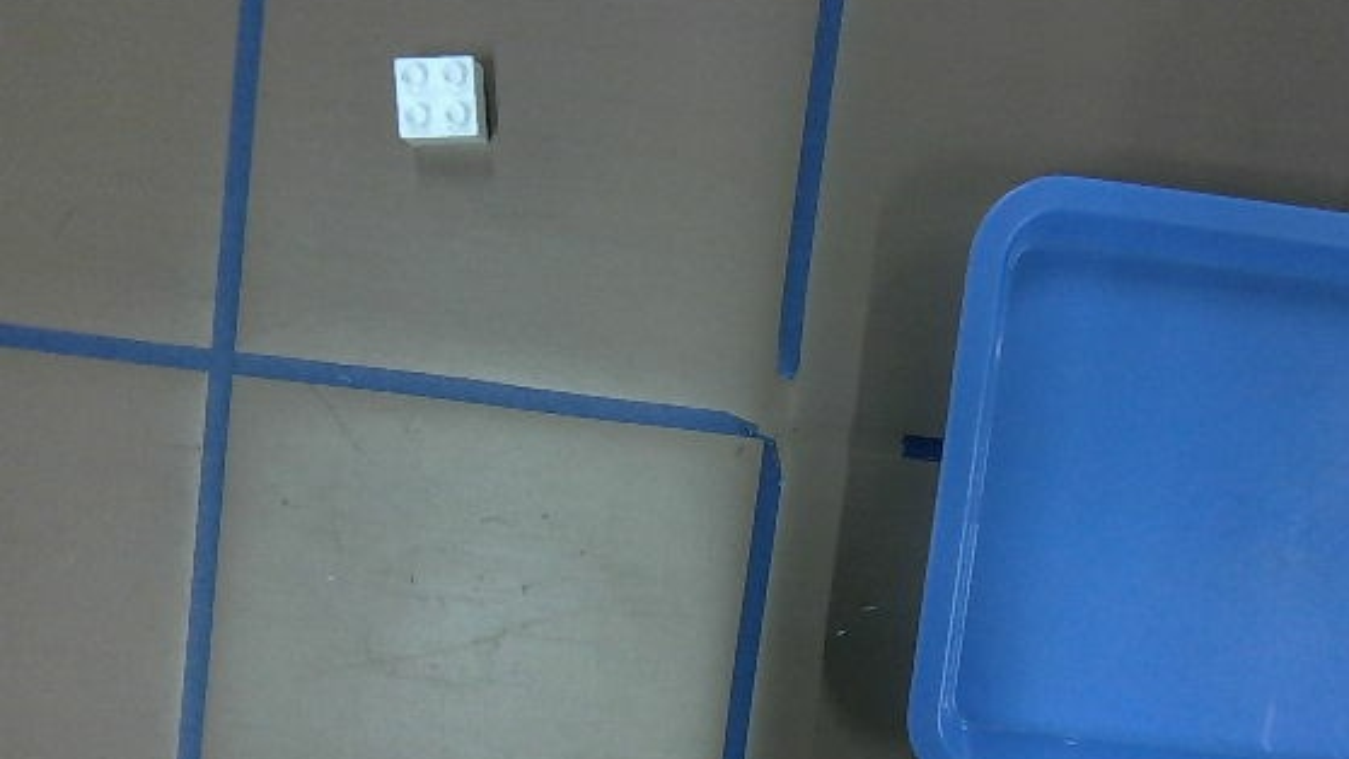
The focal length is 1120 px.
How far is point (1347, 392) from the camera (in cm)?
49.8
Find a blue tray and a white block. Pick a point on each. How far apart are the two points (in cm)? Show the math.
Blue tray: pixel (1239, 586), depth ≈ 50.5 cm
White block: pixel (438, 90), depth ≈ 46.4 cm
Difference across the image ≈ 40.6 cm
Depth difference = 50.5 - 46.4 = 4.1 cm
Total distance = √(difference across the image² + depth difference²) = √(40.6² + 4.1²) = 40.8 cm
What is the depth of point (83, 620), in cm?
49.2
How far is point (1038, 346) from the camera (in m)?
0.492
